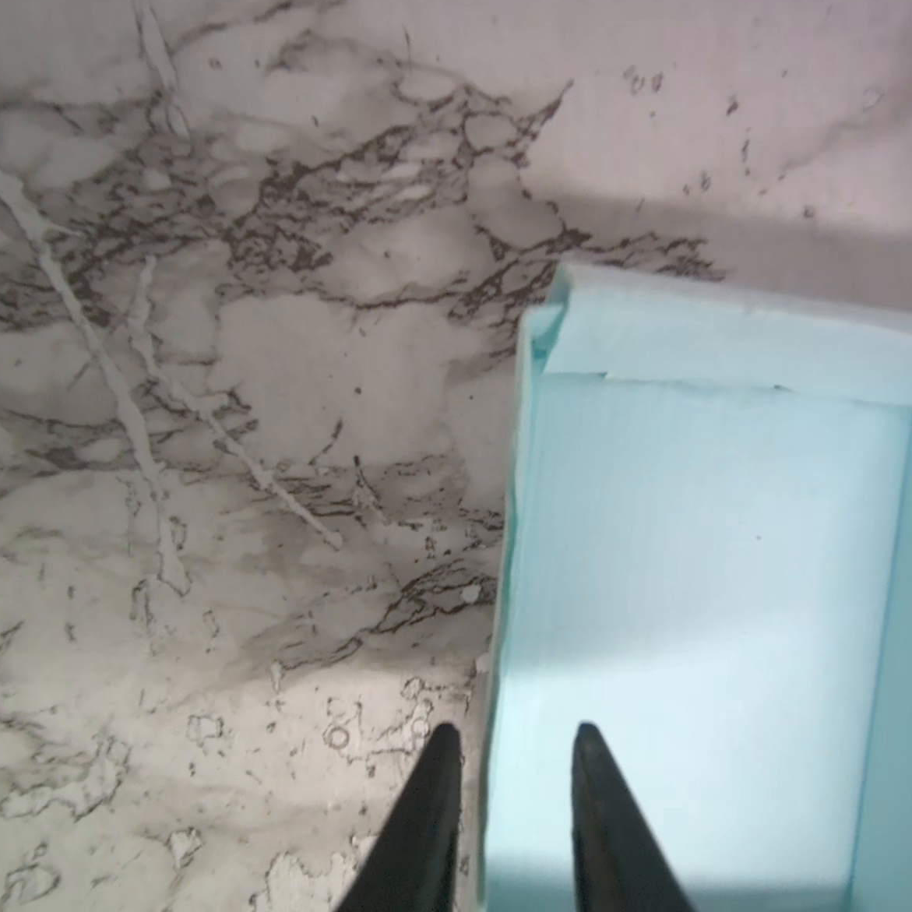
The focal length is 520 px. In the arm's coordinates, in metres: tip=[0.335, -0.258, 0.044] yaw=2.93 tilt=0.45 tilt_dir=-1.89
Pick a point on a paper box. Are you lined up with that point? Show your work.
Paper box: at (871, 579)
Spot straight below the gripper: (498, 671)
Offset right in the picture ≈ 0.096 m
Offset up in the picture ≈ 0.022 m
Picture right, in the arm's axes = (cos(yaw), sin(yaw)) = (cos(2.93), sin(2.93)) = (-0.978, 0.210)
Picture up, in the arm's axes = (-sin(yaw), cos(yaw)) = (-0.210, -0.978)
Move = offset right × picture right + offset up × picture up = 0.096 × (-0.978, 0.210) + 0.022 × (-0.210, -0.978) = (-0.099, -0.001) m
Goal = tip + move = (0.335, -0.258) + (-0.099, -0.001) = (0.236, -0.259) m
Length of the move = √((-0.099)² + (-0.001)²) = 0.099 m
Lined up (within 0.02 m)? 0.099 ≥ 0.02, so no
